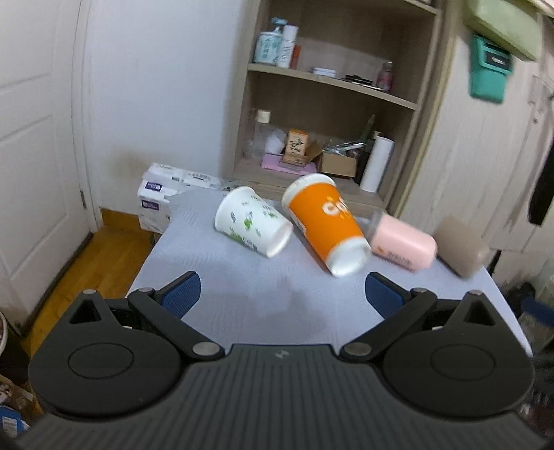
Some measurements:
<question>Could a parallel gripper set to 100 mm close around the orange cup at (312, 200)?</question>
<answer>yes</answer>
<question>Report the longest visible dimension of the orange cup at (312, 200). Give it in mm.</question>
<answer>152 mm</answer>
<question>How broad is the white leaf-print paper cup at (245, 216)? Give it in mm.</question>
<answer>60 mm</answer>
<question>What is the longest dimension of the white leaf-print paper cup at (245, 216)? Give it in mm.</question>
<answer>101 mm</answer>
